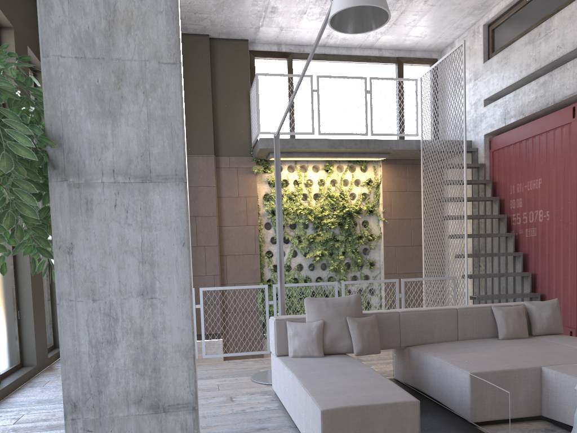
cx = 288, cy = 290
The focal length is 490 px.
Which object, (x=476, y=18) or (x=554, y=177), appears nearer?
(x=554, y=177)

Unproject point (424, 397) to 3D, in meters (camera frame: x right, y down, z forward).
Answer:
(1.23, 0.97, 4.48)

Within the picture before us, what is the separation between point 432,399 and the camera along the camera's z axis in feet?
14.4

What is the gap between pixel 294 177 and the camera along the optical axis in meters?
8.89

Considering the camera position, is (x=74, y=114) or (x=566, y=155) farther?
(x=566, y=155)

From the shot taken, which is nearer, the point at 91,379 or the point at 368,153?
the point at 91,379

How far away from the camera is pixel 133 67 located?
1.50 m

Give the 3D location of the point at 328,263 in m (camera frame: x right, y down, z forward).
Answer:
(0.74, -0.52, 9.10)

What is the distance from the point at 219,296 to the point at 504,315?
4.90 m

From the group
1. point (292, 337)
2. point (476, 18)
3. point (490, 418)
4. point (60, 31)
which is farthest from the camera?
point (476, 18)

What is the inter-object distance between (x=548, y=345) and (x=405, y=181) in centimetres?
521

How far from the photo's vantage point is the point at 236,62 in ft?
27.8

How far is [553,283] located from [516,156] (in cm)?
204

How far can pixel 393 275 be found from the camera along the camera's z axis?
9.16 meters

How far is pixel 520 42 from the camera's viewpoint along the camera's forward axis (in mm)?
7092

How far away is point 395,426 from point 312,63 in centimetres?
757

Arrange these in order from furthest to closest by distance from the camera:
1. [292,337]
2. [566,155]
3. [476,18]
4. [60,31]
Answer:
[476,18] > [566,155] > [292,337] > [60,31]

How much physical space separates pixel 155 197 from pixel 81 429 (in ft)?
2.49

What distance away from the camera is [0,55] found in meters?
1.56

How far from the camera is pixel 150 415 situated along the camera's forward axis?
61.9 inches

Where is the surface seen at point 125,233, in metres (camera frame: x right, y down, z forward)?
(-0.50, -0.18, 1.53)

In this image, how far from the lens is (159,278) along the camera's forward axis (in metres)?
1.55

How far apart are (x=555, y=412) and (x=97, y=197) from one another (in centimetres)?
362
